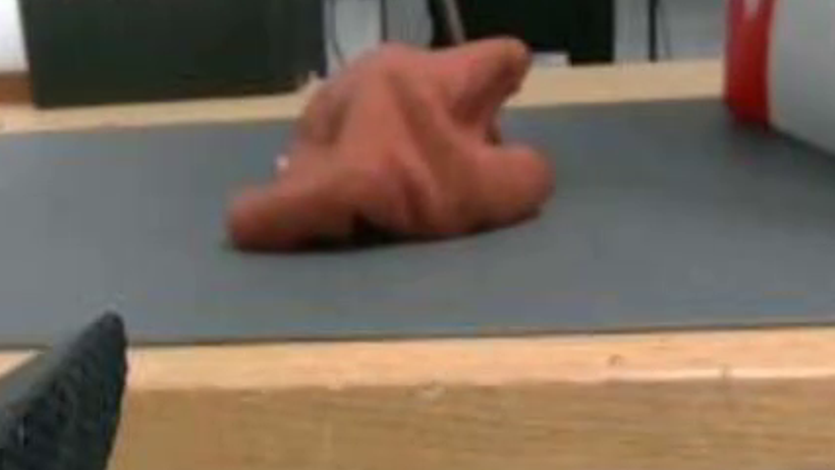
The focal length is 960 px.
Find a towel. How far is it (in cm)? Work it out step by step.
Position in the image: (397, 148)
Opposite edges: (378, 48), (392, 240)
Apparent size = √((392 - 378)² + (240 - 48)²) = 193 px
Actual size ≈ 7.3 cm
Distance = focal length · actual size / apparent size = 960 · 7.3 / 193 = 36.3 cm
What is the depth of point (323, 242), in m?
0.345
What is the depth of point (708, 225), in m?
0.343
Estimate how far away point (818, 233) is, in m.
0.330
